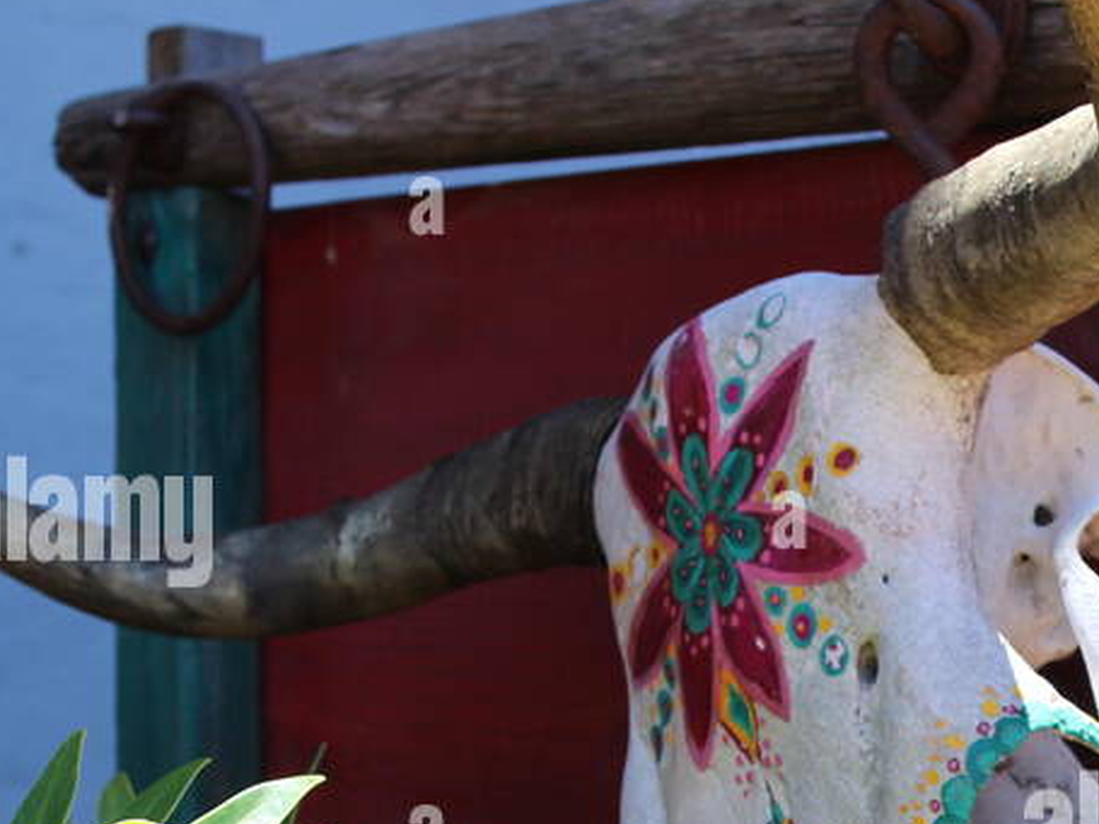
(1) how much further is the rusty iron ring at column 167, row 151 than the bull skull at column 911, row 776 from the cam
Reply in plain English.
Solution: The rusty iron ring at column 167, row 151 is 39 cm farther back.
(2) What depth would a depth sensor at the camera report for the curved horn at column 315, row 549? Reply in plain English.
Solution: Depth: 165 cm.
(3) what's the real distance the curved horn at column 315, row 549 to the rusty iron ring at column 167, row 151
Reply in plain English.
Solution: It's about 29 cm.
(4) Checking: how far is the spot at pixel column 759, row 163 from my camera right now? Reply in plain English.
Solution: 170 cm from the camera.
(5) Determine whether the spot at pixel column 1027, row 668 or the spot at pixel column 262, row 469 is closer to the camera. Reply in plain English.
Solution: Going with the spot at pixel column 1027, row 668.
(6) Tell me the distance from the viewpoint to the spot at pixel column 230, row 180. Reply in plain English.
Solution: Maybe 185 cm.
